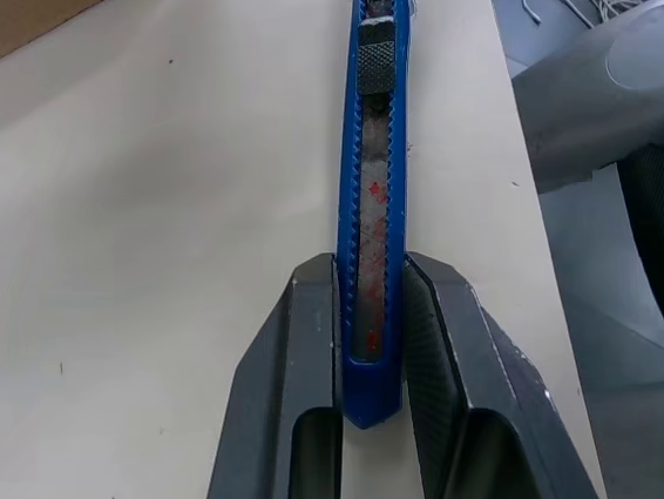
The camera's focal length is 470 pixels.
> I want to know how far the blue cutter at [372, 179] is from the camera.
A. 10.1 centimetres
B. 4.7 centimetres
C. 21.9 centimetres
A
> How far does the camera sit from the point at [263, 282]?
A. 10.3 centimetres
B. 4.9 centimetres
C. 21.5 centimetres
A
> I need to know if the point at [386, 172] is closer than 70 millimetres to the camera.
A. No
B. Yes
A
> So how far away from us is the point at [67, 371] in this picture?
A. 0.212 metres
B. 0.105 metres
B
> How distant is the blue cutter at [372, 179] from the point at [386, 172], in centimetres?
0.3 centimetres
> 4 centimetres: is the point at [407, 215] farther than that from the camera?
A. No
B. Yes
B
